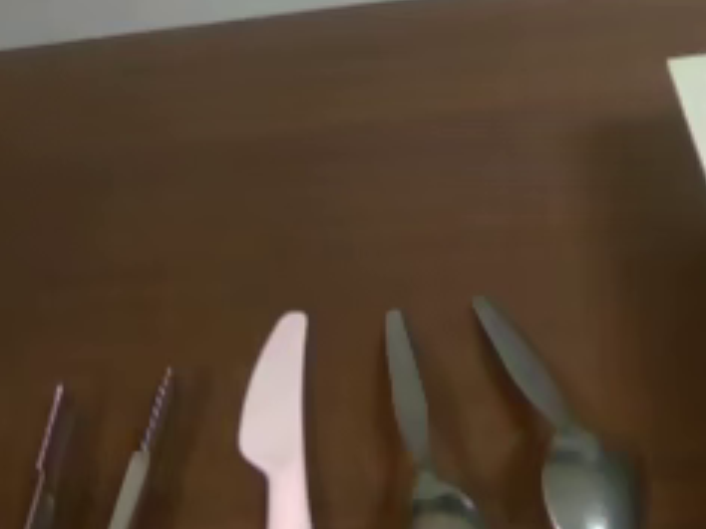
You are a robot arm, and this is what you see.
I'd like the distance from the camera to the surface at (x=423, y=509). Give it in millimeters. 283 mm.
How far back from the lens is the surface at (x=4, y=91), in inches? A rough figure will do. 24 in.
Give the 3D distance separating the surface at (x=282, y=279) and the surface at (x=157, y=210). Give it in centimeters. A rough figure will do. 9 cm.
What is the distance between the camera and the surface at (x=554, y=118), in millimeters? 463 mm.
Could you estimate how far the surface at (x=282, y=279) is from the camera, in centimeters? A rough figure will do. 41 cm.
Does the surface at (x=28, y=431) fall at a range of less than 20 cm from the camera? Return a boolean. False
